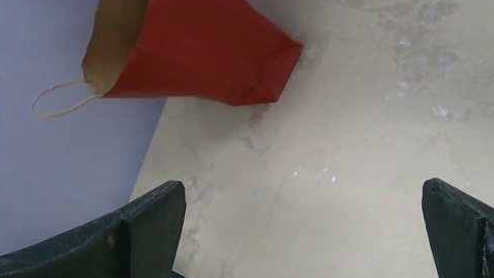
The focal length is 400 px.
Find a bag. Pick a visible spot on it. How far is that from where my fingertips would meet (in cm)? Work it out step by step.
Where the fingertips would meet: pixel (302, 186), depth ≈ 15.0 cm
Bag: pixel (192, 26), depth ≈ 58.5 cm
Forward = object depth - fingertip depth = 58.5 - 15.0 = 43.5 cm
Right of the fingertips ≈ -16.5 cm
Down from the fingertips ≈ -18.7 cm
Distance = sqrt(forward^2 + right^2 + down^2) = sqrt(43.5^2 + (-16.5)^2 + (-18.7)^2) = 50.1 cm
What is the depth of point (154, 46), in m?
0.555
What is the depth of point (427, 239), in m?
0.506
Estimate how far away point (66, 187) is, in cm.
78.9
